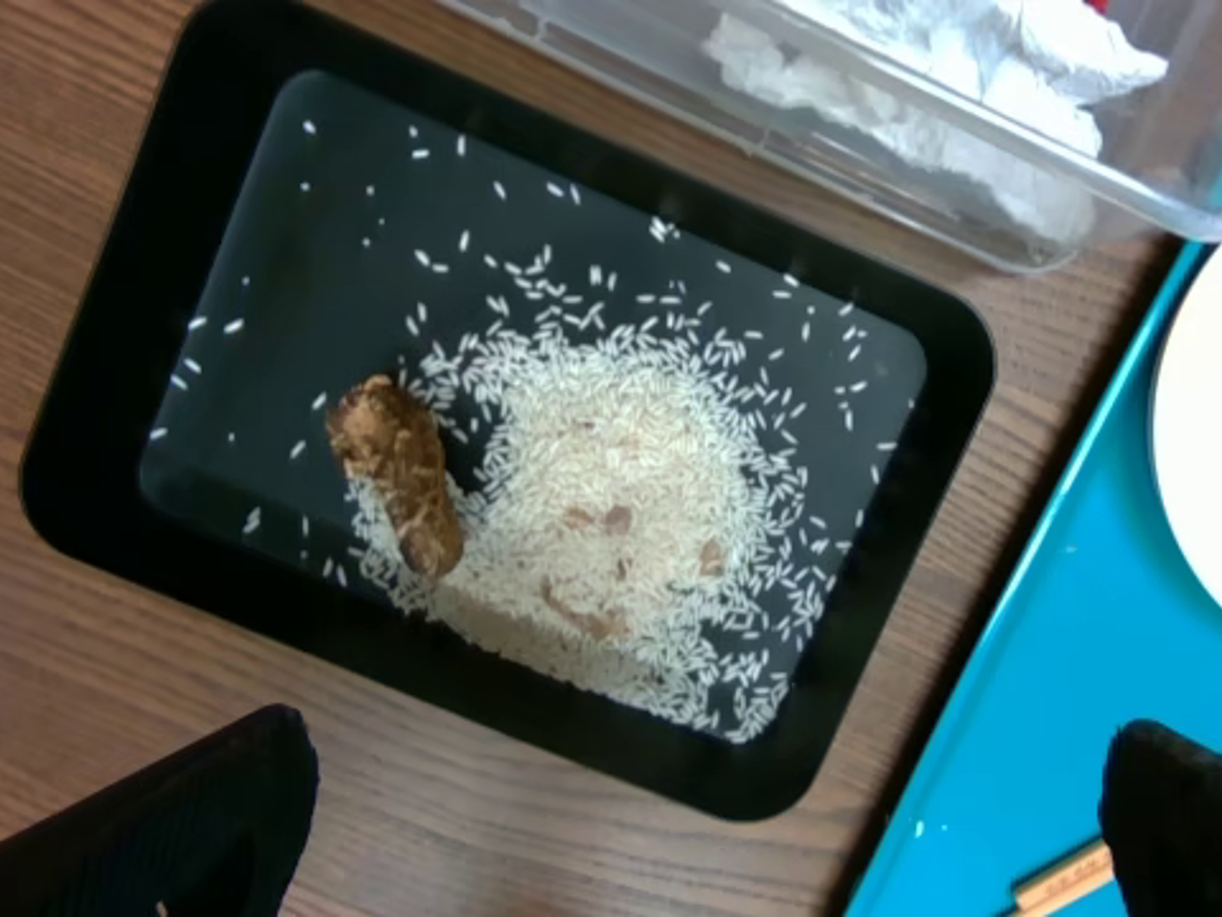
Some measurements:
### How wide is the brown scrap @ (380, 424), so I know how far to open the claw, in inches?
1.0 in.

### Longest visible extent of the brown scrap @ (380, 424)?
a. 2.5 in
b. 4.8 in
a

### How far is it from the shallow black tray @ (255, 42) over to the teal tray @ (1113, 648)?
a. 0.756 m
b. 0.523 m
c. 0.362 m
c

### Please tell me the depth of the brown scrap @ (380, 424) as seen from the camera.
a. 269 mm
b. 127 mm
a

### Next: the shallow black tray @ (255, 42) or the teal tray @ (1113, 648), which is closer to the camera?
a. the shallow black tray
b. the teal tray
a

